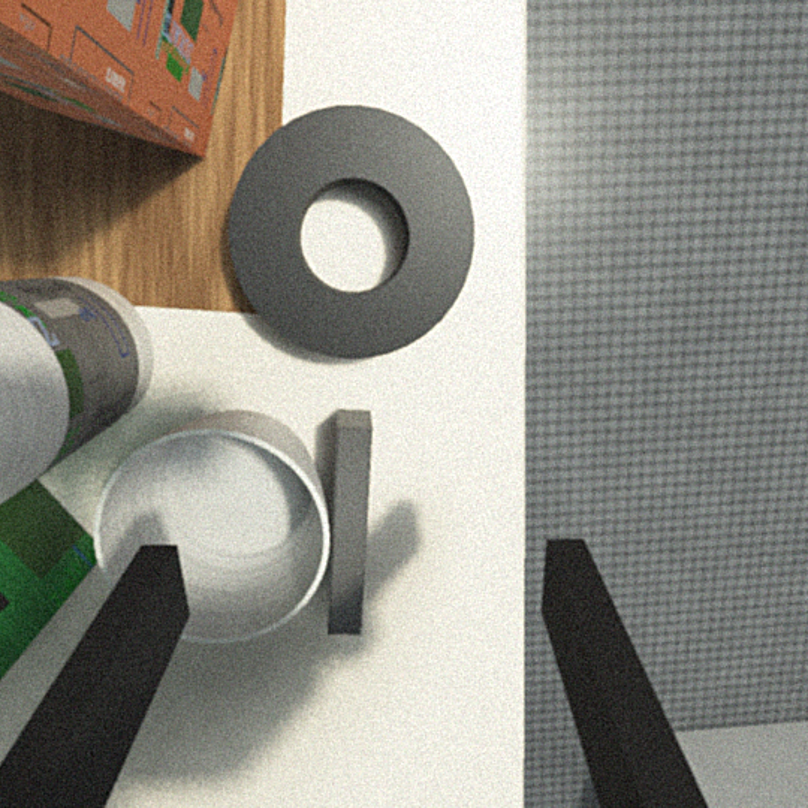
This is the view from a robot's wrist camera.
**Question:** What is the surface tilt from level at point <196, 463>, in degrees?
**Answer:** 0

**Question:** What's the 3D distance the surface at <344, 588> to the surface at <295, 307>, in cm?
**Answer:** 8.8

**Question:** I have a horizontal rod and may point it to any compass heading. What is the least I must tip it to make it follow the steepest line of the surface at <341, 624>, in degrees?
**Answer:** 0

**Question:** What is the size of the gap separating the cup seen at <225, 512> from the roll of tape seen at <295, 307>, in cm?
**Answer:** 2.5

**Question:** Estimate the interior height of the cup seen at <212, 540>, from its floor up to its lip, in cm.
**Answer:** 4.2

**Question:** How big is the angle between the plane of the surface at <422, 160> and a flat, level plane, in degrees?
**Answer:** 0

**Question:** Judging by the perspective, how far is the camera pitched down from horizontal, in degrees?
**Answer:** 76

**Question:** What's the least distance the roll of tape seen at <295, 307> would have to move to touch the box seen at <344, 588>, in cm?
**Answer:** 2.0

